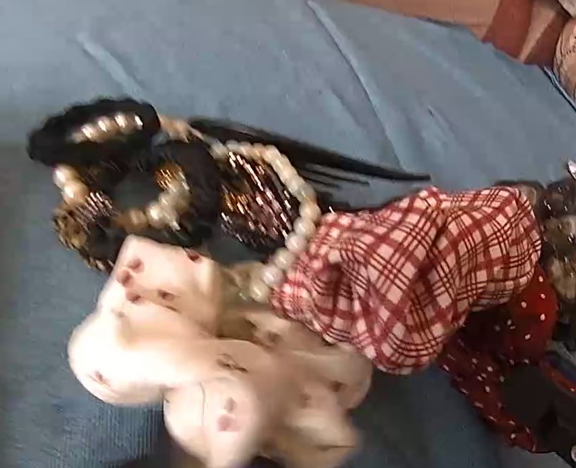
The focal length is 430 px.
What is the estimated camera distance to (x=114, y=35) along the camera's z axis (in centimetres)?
23.5

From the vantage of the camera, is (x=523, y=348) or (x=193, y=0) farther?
(x=193, y=0)

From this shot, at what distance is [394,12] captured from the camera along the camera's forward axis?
0.47 meters

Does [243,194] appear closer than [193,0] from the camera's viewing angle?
Yes

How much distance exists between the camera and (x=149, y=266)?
0.10 meters

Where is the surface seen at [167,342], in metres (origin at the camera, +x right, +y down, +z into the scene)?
(-0.027, 0.024, 0.090)

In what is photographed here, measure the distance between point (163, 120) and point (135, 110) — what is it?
1.7 cm

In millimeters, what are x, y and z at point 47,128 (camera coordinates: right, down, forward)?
(-99, -49, 159)

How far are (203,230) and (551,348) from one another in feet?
0.44

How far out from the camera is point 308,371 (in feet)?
0.39

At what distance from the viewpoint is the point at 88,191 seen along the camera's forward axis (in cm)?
14.3

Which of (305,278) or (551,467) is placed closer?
(305,278)

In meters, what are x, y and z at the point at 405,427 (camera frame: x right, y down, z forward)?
(0.047, 0.069, 0.145)

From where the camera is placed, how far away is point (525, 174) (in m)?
0.30

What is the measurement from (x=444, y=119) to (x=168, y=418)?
11.25 inches

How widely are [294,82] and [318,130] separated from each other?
0.05 metres

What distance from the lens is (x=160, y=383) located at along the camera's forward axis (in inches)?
3.41

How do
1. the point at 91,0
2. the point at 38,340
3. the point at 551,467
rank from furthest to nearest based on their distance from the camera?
the point at 91,0 > the point at 551,467 > the point at 38,340

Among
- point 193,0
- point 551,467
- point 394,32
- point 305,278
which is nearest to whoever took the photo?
point 305,278

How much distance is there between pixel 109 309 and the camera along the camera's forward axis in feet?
0.30

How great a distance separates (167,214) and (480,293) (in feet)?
0.33

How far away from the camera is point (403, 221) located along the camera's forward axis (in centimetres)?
7.8

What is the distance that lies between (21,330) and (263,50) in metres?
0.23
